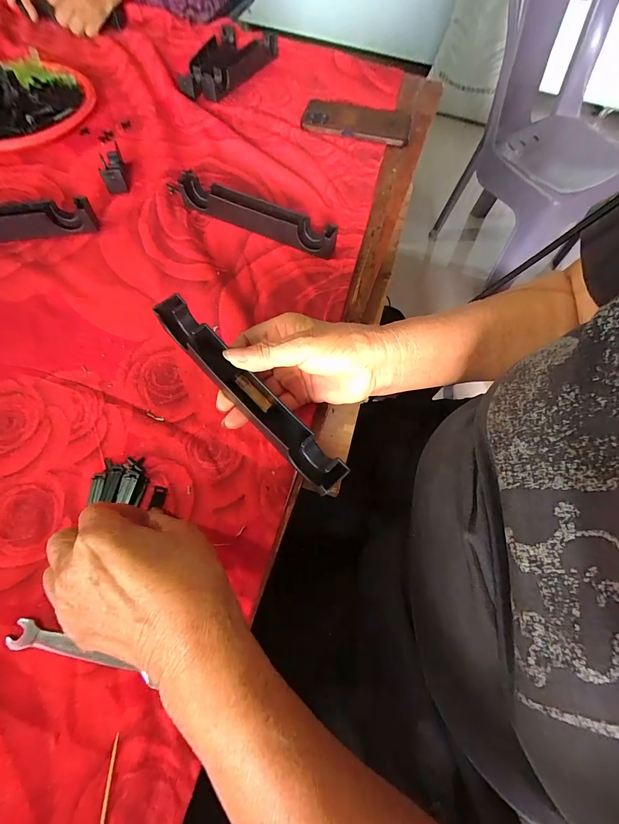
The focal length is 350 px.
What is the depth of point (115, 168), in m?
0.431
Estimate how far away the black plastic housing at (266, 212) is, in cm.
41.7
